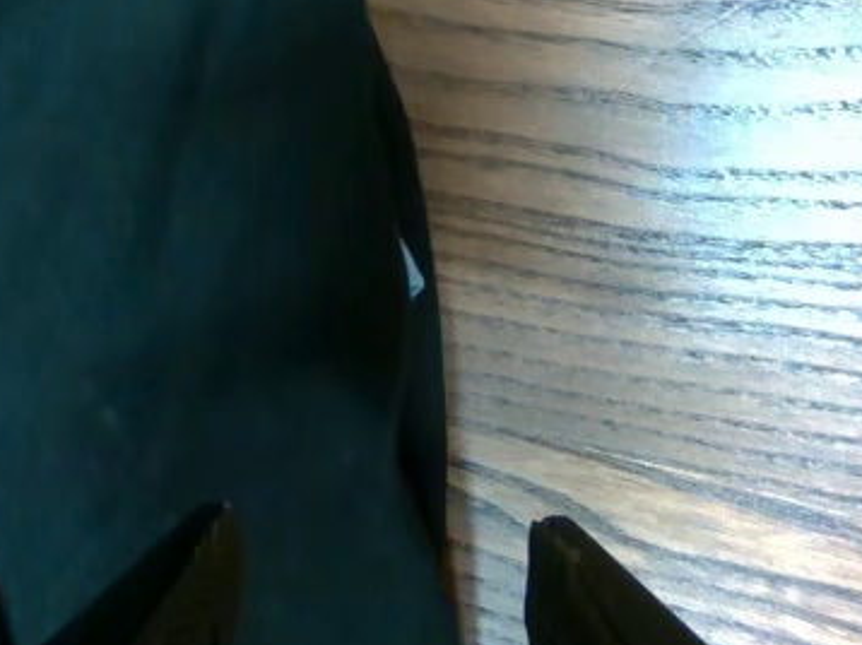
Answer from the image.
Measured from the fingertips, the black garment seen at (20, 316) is 0.065 metres away.
